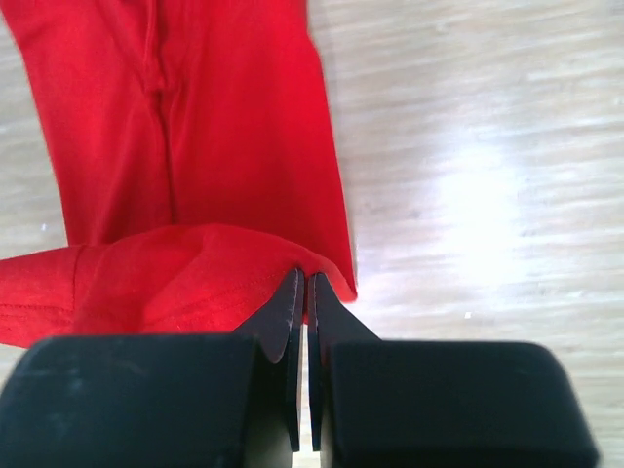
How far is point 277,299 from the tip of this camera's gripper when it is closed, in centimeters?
4.2

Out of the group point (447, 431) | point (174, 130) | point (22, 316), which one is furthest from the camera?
point (174, 130)

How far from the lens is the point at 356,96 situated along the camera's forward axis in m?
0.268

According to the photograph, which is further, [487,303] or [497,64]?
[487,303]

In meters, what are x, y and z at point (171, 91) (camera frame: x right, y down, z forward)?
(-0.104, -0.104, 0.278)

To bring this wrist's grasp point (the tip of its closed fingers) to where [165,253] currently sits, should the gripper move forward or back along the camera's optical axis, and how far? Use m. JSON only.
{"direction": "forward", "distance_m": 0.027}

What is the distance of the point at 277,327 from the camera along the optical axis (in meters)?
0.088

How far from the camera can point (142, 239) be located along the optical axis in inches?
7.06

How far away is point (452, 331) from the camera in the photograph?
0.302 meters

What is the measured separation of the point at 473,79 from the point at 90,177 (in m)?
0.297

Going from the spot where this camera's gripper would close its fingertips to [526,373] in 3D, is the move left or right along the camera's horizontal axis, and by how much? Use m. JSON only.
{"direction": "right", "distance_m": 0.021}

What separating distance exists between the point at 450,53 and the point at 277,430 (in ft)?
0.867

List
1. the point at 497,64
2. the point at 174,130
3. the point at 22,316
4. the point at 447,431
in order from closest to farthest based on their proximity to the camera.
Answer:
the point at 447,431
the point at 22,316
the point at 497,64
the point at 174,130

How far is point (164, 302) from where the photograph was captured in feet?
0.583

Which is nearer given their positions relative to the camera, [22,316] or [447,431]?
[447,431]

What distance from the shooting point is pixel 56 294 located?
0.194 meters

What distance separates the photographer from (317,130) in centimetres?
27.3

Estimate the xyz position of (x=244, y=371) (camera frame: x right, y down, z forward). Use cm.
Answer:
(-0.7, 1.4, 3.7)

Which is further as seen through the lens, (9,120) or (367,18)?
(9,120)

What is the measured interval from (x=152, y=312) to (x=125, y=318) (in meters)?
0.014

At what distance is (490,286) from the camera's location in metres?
0.290

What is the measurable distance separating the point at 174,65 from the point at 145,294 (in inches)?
6.97

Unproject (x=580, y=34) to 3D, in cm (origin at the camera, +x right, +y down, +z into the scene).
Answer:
(17.1, -12.7, 24.2)

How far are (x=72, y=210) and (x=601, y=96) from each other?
0.398 metres

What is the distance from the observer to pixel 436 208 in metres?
0.280

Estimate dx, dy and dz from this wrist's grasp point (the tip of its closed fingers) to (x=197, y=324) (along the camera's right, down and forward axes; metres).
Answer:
(-0.050, 0.024, 0.025)

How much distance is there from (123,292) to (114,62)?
19.3 centimetres
